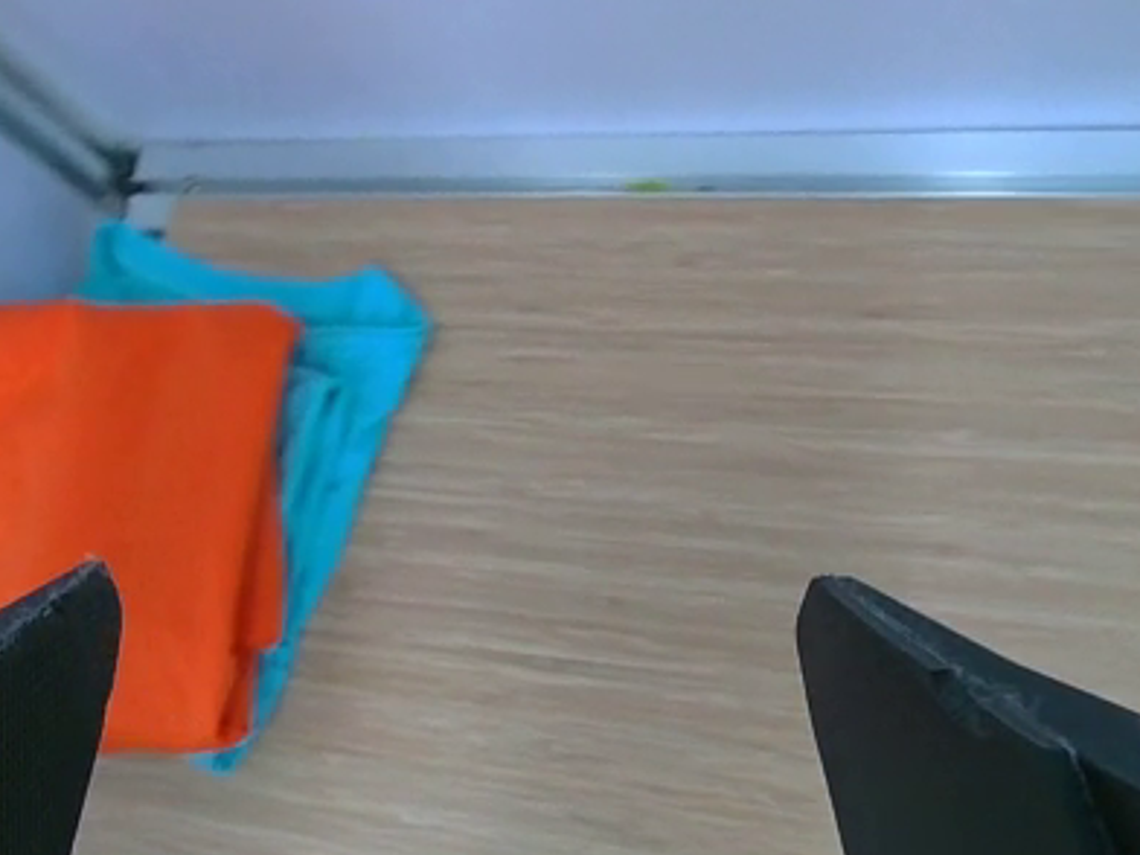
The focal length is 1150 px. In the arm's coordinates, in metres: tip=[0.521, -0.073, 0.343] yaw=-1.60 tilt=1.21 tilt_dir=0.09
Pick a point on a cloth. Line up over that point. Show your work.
Cloth: pixel (47, 434)
Spot straight below the gripper: (716, 758)
Gap right in the image ≈ -0.278 m
Gap up in the image ≈ 0.140 m
Image right, in the arm's axes = (cos(yaw), sin(yaw)) = (cos(-1.60), sin(-1.60)) = (-0.029, -1.000)
Image up, in the arm's axes = (-sin(yaw), cos(yaw)) = (1.000, -0.029)
Move = gap right * image right + gap up * image up = -0.278 * (-0.029, -1.000) + 0.140 * (1.000, -0.029) = (0.148, 0.274) m
Target = tip + move = (0.521, -0.073) + (0.148, 0.274) = (0.669, 0.201) m
Length of the move = sqrt(0.148^2 + 0.274^2) = 0.311 m
Lined up before moving (within 0.02 m)? 0.311 >= 0.02, so no
